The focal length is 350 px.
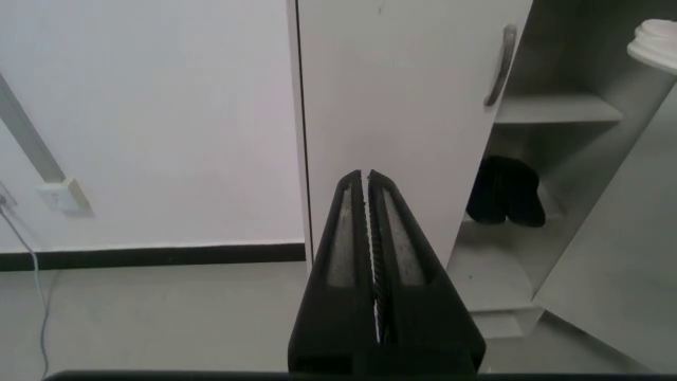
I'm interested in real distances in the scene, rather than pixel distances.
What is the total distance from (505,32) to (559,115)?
19.5 centimetres

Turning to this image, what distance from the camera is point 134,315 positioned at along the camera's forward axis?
0.799 m

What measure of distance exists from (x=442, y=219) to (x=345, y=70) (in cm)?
26.5

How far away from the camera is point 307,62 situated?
13.49 inches

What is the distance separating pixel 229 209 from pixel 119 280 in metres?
0.354

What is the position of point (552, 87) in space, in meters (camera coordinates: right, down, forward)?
(0.341, -0.171, 0.548)

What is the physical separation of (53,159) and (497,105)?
31.44 inches

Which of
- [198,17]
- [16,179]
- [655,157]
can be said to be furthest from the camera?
[16,179]

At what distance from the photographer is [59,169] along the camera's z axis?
27.55 inches

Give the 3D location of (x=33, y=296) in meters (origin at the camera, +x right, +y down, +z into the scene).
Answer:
(-0.731, 0.244, 0.832)

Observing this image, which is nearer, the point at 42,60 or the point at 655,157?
the point at 655,157

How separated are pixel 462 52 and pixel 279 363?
667 millimetres

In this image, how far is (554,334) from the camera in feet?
2.587

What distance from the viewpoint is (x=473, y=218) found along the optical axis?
0.597m

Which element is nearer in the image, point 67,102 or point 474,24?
point 474,24

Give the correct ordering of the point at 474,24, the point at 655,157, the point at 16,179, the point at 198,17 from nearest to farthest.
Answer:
the point at 474,24 < the point at 655,157 < the point at 198,17 < the point at 16,179

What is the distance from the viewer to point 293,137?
676 mm

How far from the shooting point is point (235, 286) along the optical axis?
2.783ft

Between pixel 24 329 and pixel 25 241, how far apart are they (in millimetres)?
199

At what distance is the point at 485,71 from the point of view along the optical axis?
364 millimetres

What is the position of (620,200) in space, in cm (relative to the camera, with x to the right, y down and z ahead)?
(40.1, 0.8, 48.8)

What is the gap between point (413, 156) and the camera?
427mm

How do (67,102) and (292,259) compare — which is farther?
(292,259)
